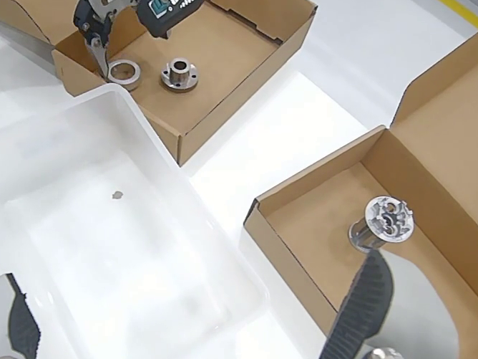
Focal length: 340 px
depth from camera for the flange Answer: 48.0 cm
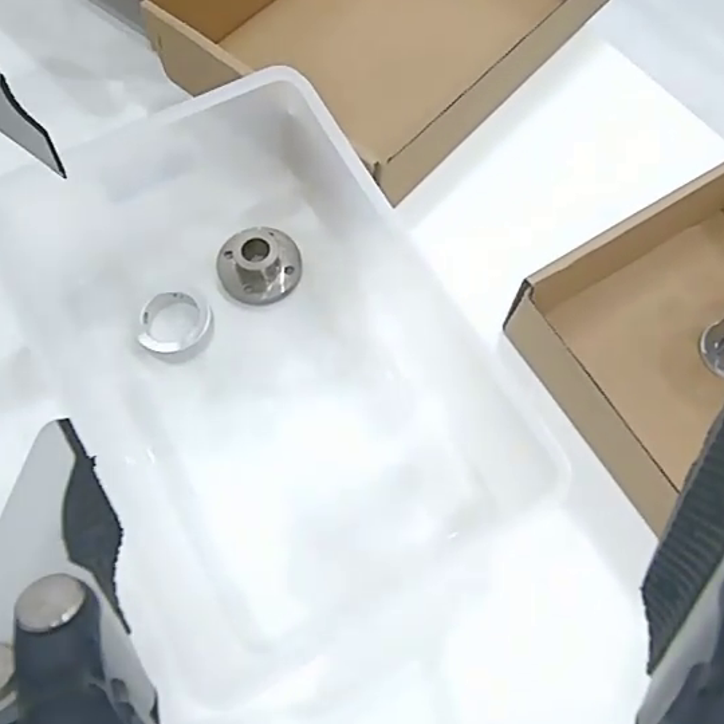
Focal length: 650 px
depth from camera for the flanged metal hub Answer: 41.2 cm
